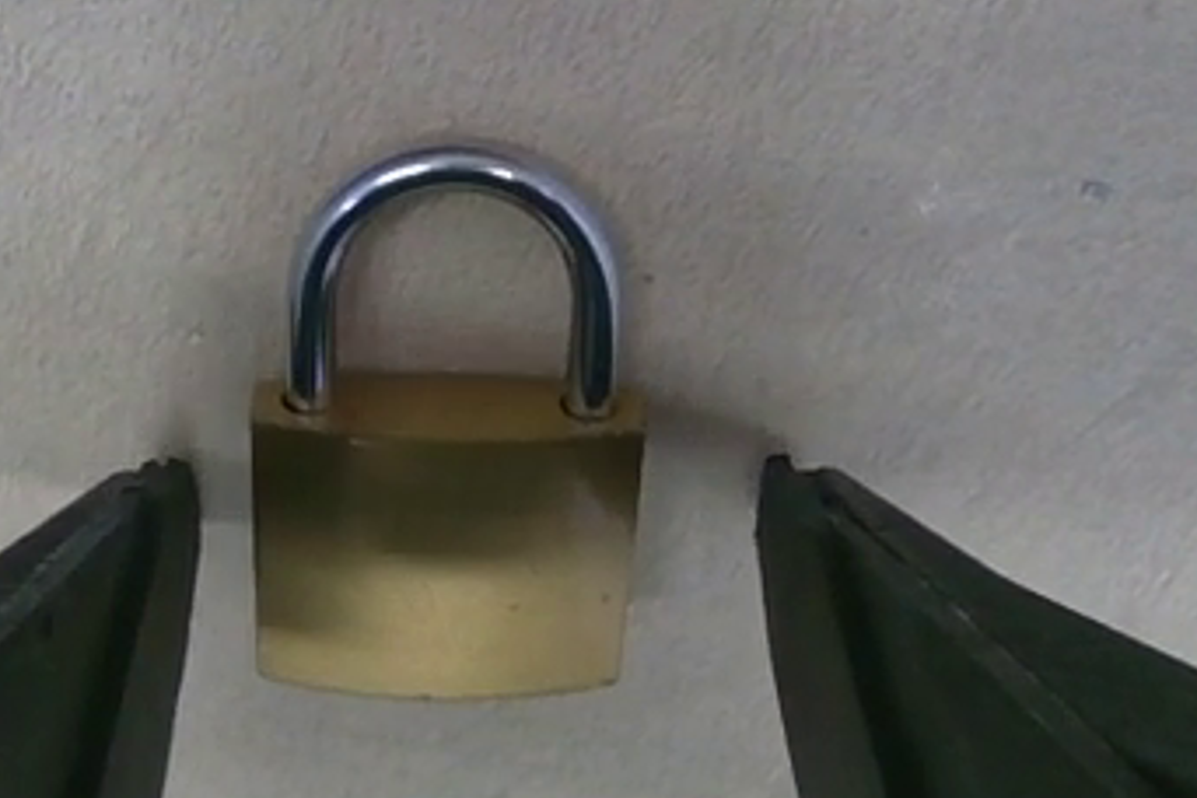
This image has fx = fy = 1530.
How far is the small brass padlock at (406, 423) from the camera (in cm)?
14.3
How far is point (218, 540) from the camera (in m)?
0.16
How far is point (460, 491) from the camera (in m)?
0.14
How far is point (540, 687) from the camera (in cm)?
15.1
